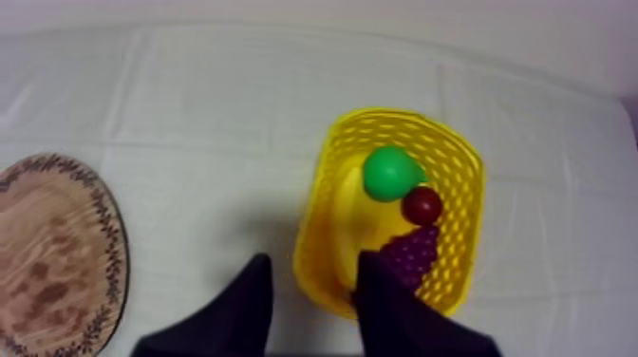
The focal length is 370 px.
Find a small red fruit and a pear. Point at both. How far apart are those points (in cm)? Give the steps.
Small red fruit: pixel (422, 204), depth ≈ 41.3 cm
Pear: pixel (389, 173), depth ≈ 40.6 cm
Offset across the image ≈ 5.3 cm
Depth offset = 41.3 - 40.6 = 0.7 cm
Distance = √(offset across the image² + depth offset²) = √(5.3² + 0.7²) = 5.3 cm
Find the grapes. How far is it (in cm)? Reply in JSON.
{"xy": [410, 257], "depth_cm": 40.4}
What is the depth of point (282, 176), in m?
0.445
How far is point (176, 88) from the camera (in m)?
0.458
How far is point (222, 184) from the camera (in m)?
0.433
